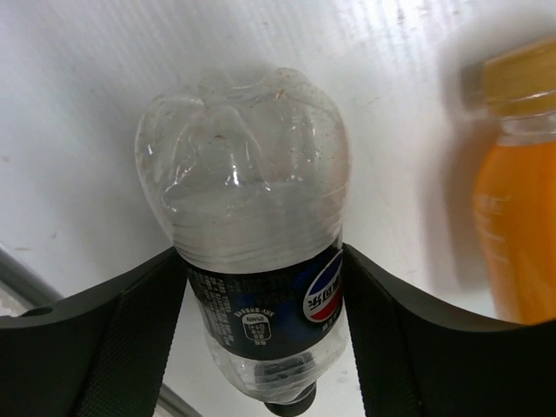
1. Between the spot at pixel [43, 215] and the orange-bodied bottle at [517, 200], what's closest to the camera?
orange-bodied bottle at [517, 200]
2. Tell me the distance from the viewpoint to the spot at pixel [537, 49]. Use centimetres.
9.3
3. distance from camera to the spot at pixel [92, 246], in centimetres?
15.9
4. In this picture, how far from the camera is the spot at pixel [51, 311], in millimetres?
77
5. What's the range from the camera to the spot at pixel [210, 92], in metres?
0.125
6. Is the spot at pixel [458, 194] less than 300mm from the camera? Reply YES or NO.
YES.
